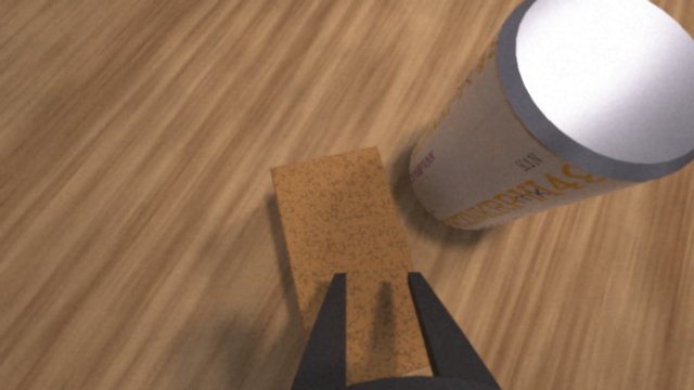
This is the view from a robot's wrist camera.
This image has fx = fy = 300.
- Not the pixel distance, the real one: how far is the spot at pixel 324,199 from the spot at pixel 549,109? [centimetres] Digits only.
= 9.4
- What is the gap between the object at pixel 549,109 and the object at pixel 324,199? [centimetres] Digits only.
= 2.6
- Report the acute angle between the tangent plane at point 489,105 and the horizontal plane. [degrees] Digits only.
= 90
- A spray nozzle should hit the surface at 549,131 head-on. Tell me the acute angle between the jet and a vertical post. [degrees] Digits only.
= 45
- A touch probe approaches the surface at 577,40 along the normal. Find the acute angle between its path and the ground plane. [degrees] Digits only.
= 90
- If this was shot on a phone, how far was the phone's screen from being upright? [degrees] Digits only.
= 74
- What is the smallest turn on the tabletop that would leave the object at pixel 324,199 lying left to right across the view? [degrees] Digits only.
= 76
